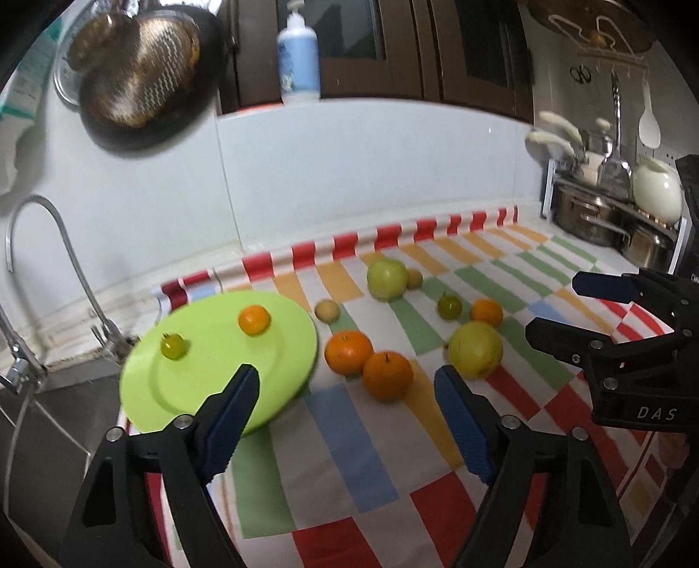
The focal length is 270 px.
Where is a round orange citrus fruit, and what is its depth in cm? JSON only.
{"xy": [348, 350], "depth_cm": 21.6}
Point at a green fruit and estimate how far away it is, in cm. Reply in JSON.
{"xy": [387, 275], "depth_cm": 29.6}
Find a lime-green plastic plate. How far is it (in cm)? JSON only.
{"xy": [158, 389], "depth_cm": 20.4}
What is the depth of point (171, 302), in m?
0.35
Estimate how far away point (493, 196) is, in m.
0.49
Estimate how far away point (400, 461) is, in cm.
15.8
